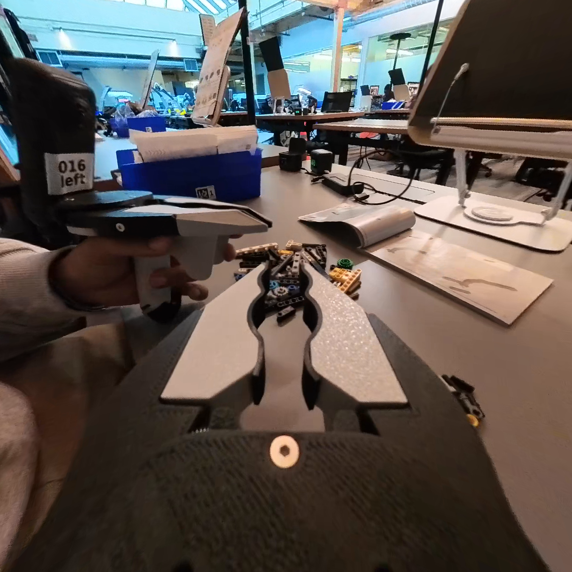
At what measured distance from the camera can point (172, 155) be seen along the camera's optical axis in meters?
0.447

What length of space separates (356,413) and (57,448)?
24.0cm

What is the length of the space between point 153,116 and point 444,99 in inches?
74.73

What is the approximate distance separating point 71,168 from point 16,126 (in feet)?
0.107

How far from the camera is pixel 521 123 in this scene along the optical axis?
31.5 centimetres

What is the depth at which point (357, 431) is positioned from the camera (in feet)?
0.187

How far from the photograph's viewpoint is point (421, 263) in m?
0.326

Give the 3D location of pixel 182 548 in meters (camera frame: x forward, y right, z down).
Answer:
(0.038, -0.017, 0.042)

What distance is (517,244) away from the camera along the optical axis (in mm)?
369

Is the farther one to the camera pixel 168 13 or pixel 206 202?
pixel 168 13

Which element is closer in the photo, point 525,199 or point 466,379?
point 466,379

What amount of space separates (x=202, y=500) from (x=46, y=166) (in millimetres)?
233

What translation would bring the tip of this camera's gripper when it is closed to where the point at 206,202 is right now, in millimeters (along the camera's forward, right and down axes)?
(57, -69, -59)

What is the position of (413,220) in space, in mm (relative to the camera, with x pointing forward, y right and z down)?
(399, 211, -109)

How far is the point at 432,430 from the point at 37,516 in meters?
0.236

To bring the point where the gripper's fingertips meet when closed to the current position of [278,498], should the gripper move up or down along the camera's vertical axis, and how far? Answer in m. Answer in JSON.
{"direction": "down", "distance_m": 0.053}

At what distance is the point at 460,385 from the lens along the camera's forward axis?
186 mm

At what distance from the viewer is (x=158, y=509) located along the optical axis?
1.66 inches

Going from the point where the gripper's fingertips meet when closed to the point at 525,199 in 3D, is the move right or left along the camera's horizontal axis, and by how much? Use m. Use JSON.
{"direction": "right", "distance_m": 2.557}

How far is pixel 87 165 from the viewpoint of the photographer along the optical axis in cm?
19.7

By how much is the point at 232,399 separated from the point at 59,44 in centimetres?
740.7

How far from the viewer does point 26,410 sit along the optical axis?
0.626ft

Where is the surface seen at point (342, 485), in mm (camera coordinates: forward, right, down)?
(45, 11, 38)

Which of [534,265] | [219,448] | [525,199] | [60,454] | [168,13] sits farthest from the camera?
[168,13]

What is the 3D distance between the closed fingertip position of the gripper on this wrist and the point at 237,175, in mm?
451

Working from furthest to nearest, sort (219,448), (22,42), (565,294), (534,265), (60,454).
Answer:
(22,42), (534,265), (565,294), (60,454), (219,448)

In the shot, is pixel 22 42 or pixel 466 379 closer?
pixel 466 379
